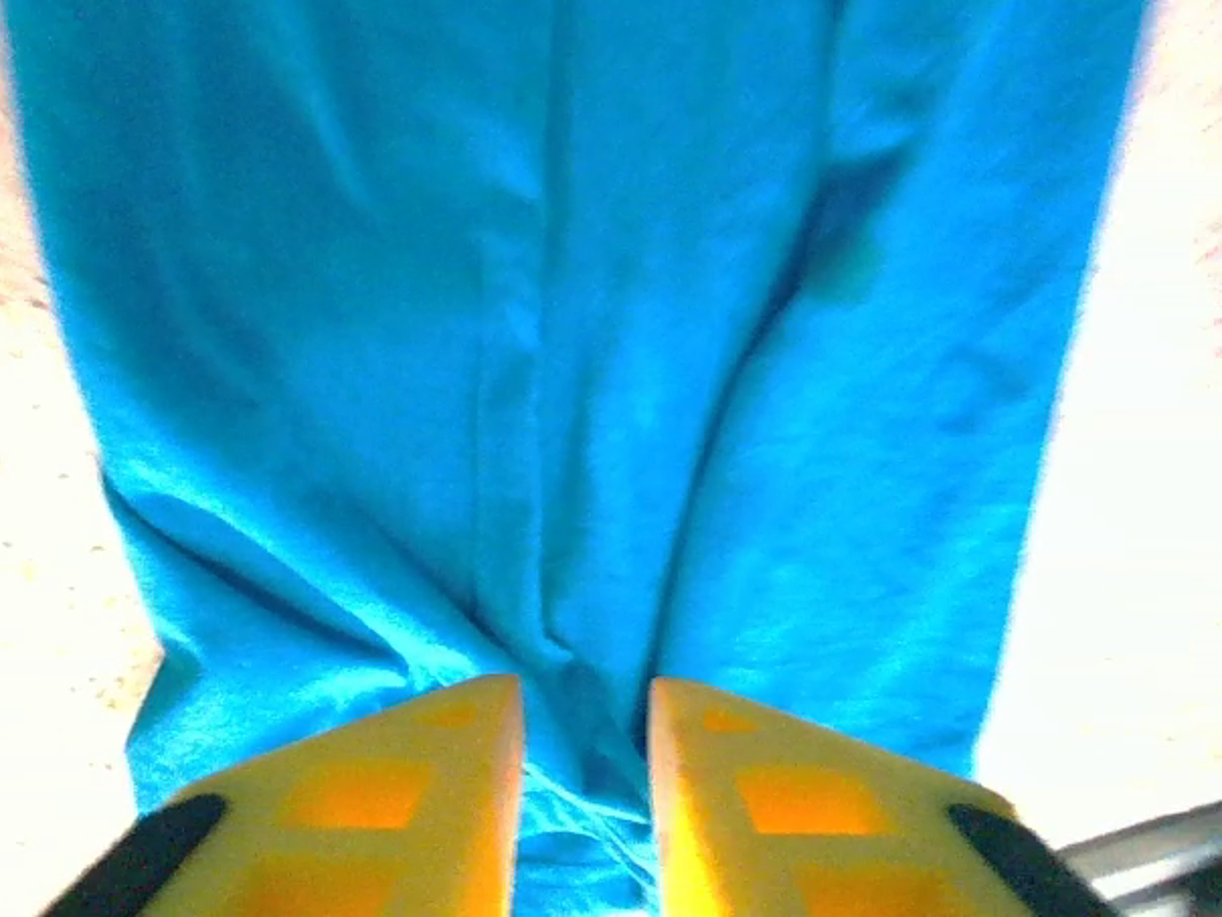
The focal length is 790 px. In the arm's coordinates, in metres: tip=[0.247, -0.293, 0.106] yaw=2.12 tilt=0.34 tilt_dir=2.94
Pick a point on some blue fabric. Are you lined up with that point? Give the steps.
Blue fabric: at (577, 320)
Spot straight below the gripper: (494, 490)
Offset right in the picture: about 0.020 m
Offset up in the picture: about 0.038 m
Picture right, in the arm's axes = (cos(yaw), sin(yaw)) = (cos(2.12), sin(2.12)) = (-0.522, 0.853)
Picture up, in the arm's axes = (-sin(yaw), cos(yaw)) = (-0.853, -0.522)
Move = offset right * picture right + offset up * picture up = 0.020 * (-0.522, 0.853) + 0.038 * (-0.853, -0.522) = (-0.043, -0.003) m
Target = tip + move = (0.247, -0.293) + (-0.043, -0.003) = (0.204, -0.296) m
Distance to move = sqrt((-0.043)^2 + (-0.003)^2) = 0.043 m
Lined up (within 0.02 m)? 0.043 >= 0.02, so no
